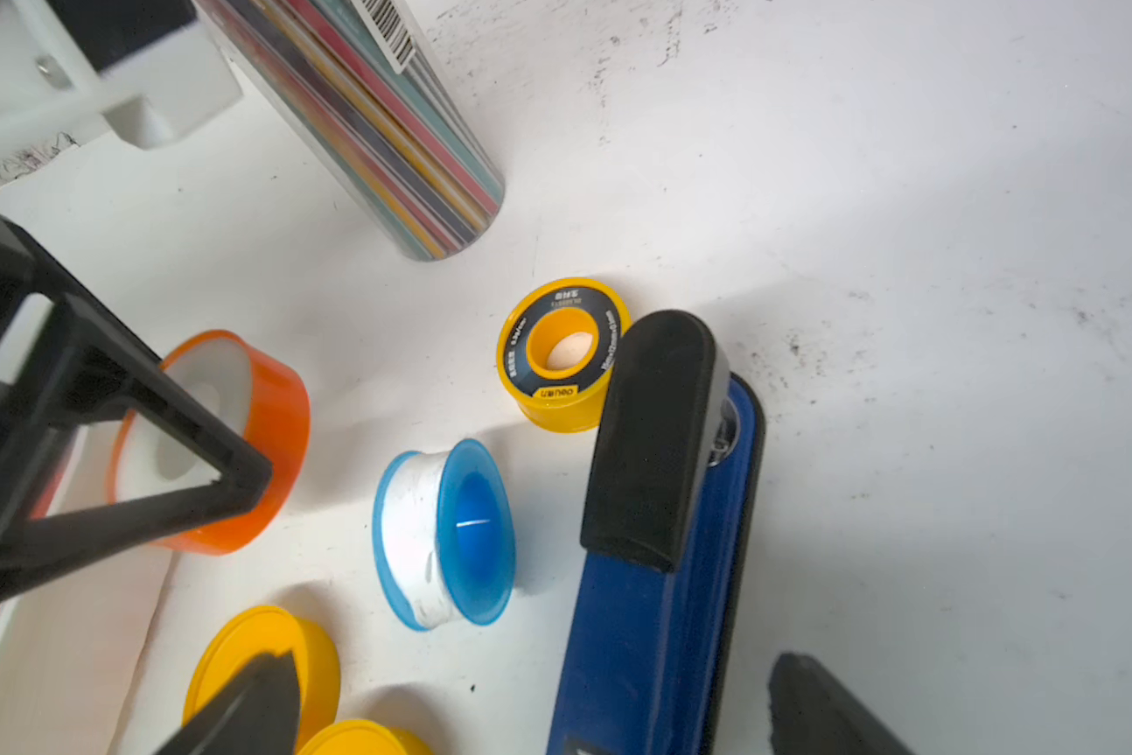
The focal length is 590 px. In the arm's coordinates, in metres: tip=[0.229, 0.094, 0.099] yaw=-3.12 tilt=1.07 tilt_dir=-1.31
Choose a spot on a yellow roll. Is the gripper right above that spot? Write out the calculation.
Yellow roll: pixel (575, 308)
Spot straight below the gripper: (611, 706)
Gap right in the picture ~ -0.012 m
Gap up in the picture ~ 0.127 m
Picture right, in the arm's axes = (cos(yaw), sin(yaw)) = (cos(-3.12), sin(-3.12)) = (-1.000, -0.022)
Picture up, in the arm's axes = (-sin(yaw), cos(yaw)) = (0.022, -1.000)
Move = gap right * picture right + gap up * picture up = -0.012 * (-1.000, -0.022) + 0.127 * (0.022, -1.000) = (0.015, -0.127) m
Target = tip + move = (0.229, 0.094) + (0.015, -0.127) = (0.244, -0.033) m
Length of the move = sqrt(0.015**2 + (-0.127)**2) = 0.128 m
Lined up (within 0.02 m)? 0.128 >= 0.02, so no
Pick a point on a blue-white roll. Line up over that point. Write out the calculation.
Blue-white roll: pixel (440, 501)
Spot straight below the gripper: (611, 706)
Gap right in the picture ~ -0.046 m
Gap up in the picture ~ 0.050 m
Picture right, in the arm's axes = (cos(yaw), sin(yaw)) = (cos(-3.12), sin(-3.12)) = (-1.000, -0.022)
Picture up, in the arm's axes = (-sin(yaw), cos(yaw)) = (0.022, -1.000)
Move = gap right * picture right + gap up * picture up = -0.046 * (-1.000, -0.022) + 0.050 * (0.022, -1.000) = (0.047, -0.049) m
Target = tip + move = (0.229, 0.094) + (0.047, -0.049) = (0.276, 0.045) m
Length of the move = sqrt(0.047**2 + (-0.049)**2) = 0.068 m
Lined up to begin with (within 0.02 m)? 0.068 >= 0.02, so no
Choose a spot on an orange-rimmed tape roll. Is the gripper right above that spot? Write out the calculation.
Orange-rimmed tape roll: pixel (242, 385)
Spot straight below the gripper: (611, 706)
Gap right in the picture ~ -0.114 m
Gap up in the picture ~ 0.089 m
Picture right, in the arm's axes = (cos(yaw), sin(yaw)) = (cos(-3.12), sin(-3.12)) = (-1.000, -0.022)
Picture up, in the arm's axes = (-sin(yaw), cos(yaw)) = (0.022, -1.000)
Move = gap right * picture right + gap up * picture up = -0.114 * (-1.000, -0.022) + 0.089 * (0.022, -1.000) = (0.116, -0.086) m
Target = tip + move = (0.229, 0.094) + (0.116, -0.086) = (0.345, 0.008) m
Length of the move = sqrt(0.116**2 + (-0.086)**2) = 0.144 m
Lined up (within 0.02 m)? 0.144 >= 0.02, so no
